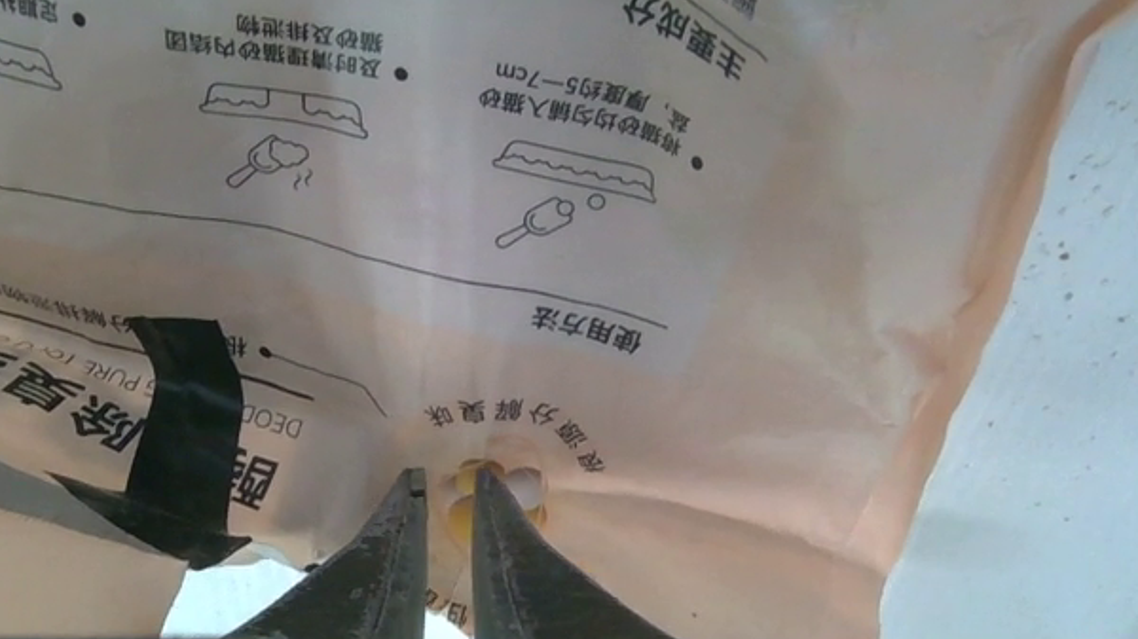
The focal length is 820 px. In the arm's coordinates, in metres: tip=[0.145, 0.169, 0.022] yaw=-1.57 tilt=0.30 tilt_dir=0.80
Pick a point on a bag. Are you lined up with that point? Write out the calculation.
Bag: at (583, 201)
Where the gripper would land: (459, 450)
Gap right in the image ≈ 0.018 m
Gap up in the image ≈ 0.053 m
Image right, in the arm's axes = (cos(yaw), sin(yaw)) = (cos(-1.57), sin(-1.57)) = (0.001, -1.000)
Image up, in the arm's axes = (-sin(yaw), cos(yaw)) = (1.000, 0.001)
Move = gap right × image right + gap up × image up = 0.018 × (0.001, -1.000) + 0.053 × (1.000, 0.001) = (0.053, -0.018) m
New position = tip + move = (0.145, 0.169) + (0.053, -0.018) = (0.198, 0.151) m
Distance to move = √(0.053² + (-0.018)²) = 0.056 m
Lined up (within 0.02 m)? 0.056 ≥ 0.02, so no
